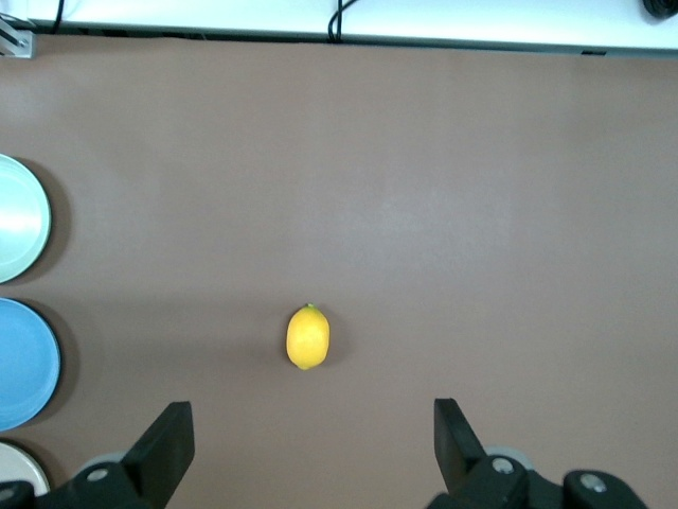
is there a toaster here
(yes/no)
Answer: no
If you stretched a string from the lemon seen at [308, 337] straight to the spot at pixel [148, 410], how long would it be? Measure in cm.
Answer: approximately 28.5 cm
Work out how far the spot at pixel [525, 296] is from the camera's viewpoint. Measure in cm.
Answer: approximately 61.9 cm
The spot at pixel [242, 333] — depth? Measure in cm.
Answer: approximately 62.1 cm
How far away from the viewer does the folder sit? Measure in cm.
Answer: no folder visible
